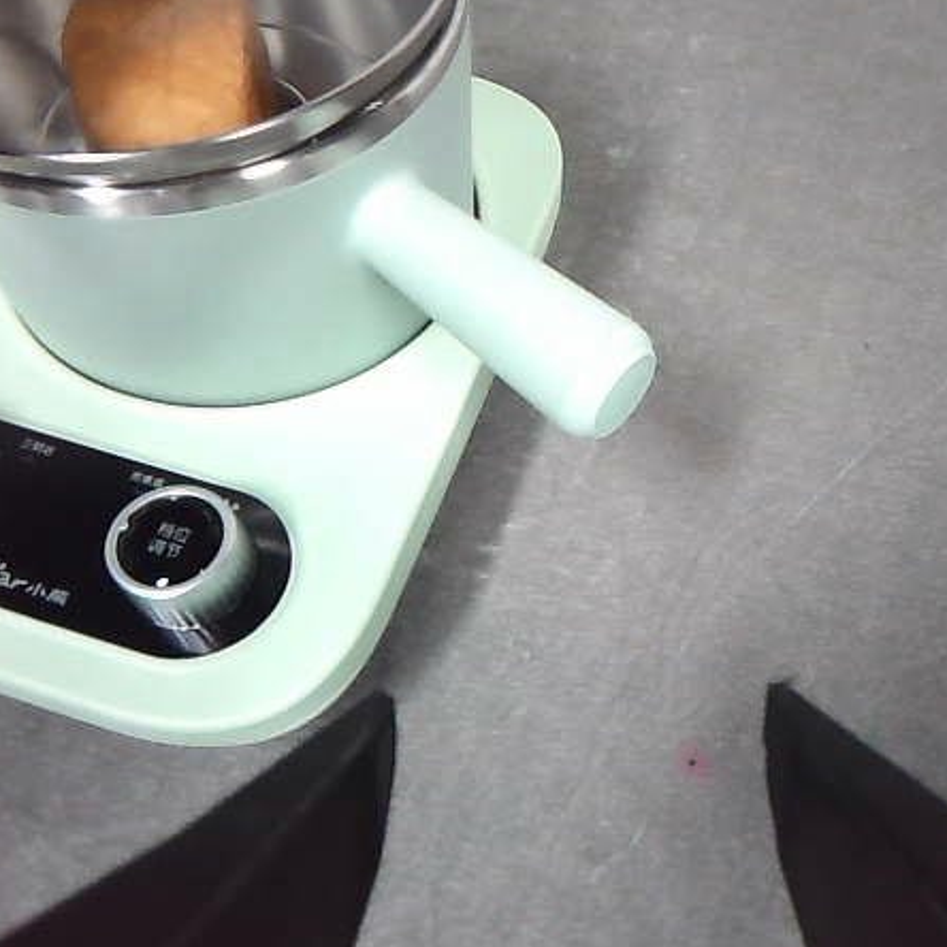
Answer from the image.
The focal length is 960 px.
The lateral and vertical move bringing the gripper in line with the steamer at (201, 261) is 94 millimetres to the left and 39 millimetres up.
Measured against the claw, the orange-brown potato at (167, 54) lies left.
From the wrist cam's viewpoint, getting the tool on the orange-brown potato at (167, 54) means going up.
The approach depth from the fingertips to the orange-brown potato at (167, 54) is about 160 millimetres.
